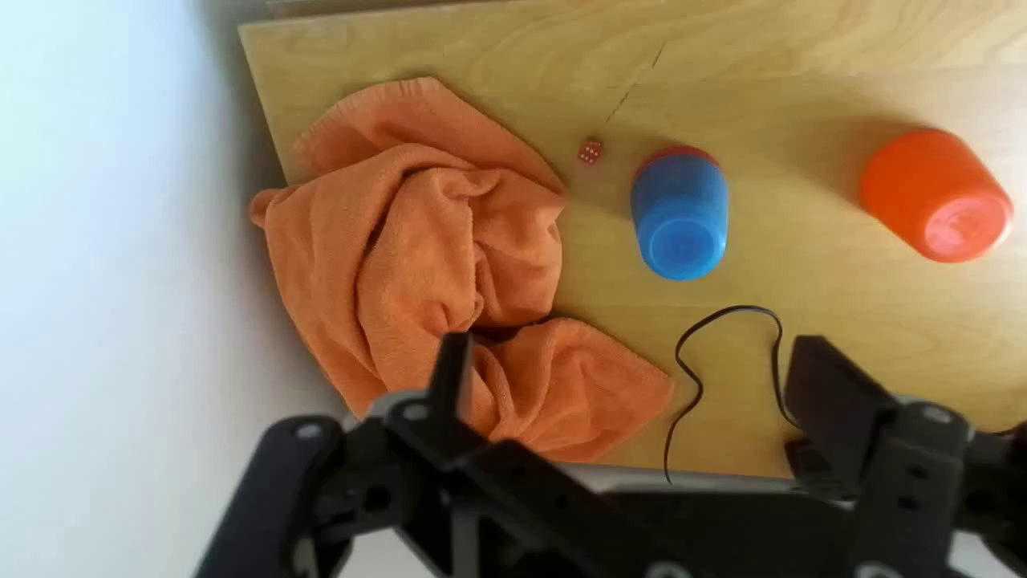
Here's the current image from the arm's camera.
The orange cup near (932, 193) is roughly 100 millimetres across.
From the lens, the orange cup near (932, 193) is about 377 millimetres away.
